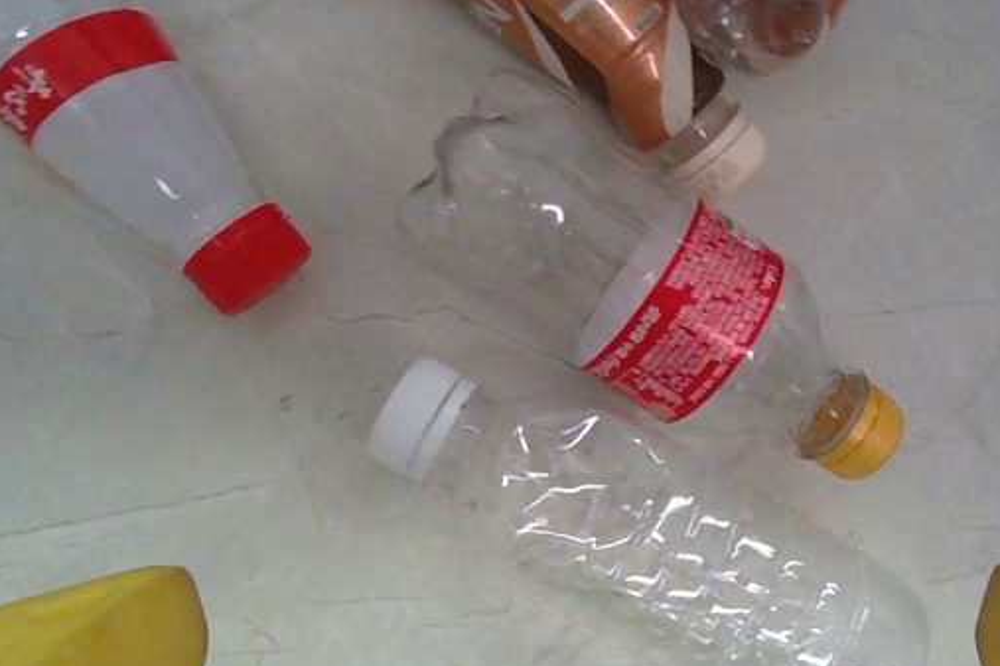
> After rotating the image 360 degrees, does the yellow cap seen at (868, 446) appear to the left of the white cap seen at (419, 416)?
No.
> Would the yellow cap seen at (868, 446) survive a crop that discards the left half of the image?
Yes.
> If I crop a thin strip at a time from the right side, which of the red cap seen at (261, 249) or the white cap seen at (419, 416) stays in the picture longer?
The red cap.
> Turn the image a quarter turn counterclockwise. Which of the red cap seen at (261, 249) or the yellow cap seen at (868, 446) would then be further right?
The yellow cap.
